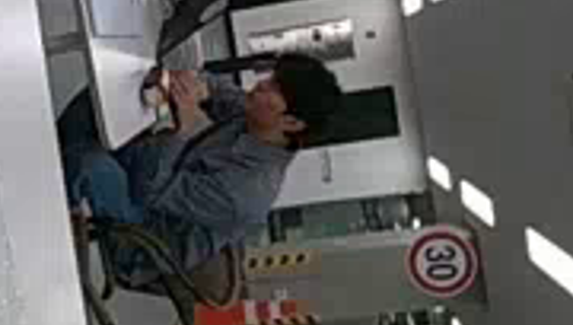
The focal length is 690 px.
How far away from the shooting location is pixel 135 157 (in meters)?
1.965

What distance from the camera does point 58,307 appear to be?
1.961 feet

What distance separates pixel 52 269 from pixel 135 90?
2.751ft

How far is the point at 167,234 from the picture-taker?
6.683 ft

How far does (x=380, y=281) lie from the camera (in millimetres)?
7834

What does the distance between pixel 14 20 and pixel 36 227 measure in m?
0.183

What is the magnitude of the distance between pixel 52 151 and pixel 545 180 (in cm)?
498.9

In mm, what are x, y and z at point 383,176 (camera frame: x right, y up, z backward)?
(1075, -147, -8385)

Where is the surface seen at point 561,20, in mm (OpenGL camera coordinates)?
(1654, 881, -4500)

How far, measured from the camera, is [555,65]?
4.725 meters

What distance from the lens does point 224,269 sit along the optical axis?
2.217 m

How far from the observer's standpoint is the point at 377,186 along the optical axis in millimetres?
8410

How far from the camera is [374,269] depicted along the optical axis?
25.624 ft

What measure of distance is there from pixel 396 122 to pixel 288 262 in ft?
6.669

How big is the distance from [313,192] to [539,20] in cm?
407.9

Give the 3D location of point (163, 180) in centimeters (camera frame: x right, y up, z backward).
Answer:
(-34.2, -4.8, -189.9)

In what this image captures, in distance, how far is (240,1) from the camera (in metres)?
7.936
